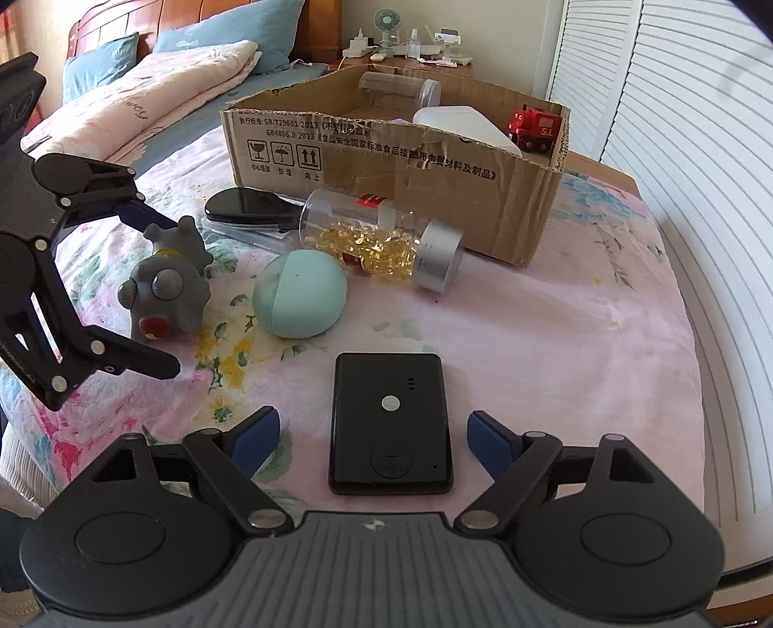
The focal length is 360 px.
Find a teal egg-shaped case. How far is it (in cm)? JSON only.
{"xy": [300, 295], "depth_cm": 18.0}
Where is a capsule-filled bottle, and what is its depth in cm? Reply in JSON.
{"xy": [377, 239], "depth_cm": 19.8}
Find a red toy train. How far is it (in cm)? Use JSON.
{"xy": [534, 128], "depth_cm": 31.1}
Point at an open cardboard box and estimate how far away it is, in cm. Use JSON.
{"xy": [387, 160], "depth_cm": 20.8}
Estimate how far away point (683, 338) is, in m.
0.187
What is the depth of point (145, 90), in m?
0.604
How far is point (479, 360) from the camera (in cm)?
18.4
